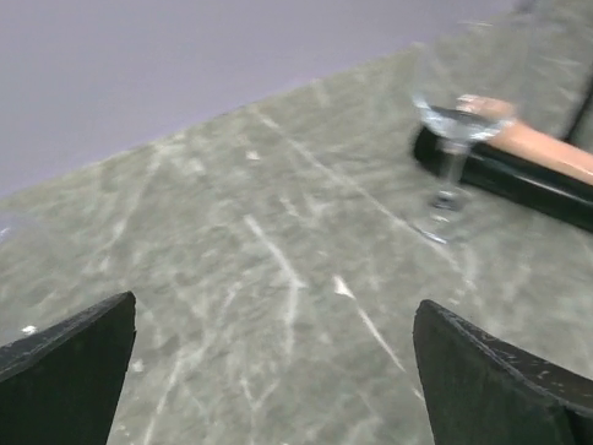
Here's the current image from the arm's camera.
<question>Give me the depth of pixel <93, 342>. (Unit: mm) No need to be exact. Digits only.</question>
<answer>117</answer>
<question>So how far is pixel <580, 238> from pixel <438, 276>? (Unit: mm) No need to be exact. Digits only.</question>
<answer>131</answer>
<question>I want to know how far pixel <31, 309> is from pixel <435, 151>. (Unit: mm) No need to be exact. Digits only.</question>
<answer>396</answer>
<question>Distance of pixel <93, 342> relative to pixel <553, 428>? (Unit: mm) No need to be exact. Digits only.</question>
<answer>101</answer>
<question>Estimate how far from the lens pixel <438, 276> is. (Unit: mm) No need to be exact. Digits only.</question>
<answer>402</answer>
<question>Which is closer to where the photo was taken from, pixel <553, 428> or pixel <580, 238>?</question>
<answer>pixel <553, 428></answer>
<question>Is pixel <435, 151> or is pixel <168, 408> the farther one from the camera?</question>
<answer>pixel <435, 151></answer>
